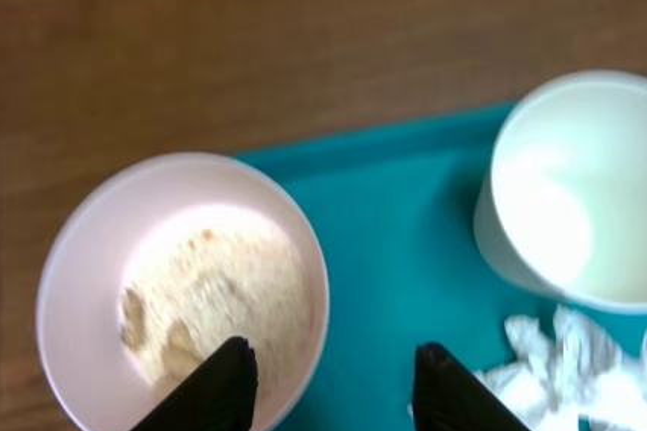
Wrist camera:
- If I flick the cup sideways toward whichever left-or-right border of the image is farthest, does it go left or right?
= left
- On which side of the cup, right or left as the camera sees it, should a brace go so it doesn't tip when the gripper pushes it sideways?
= right
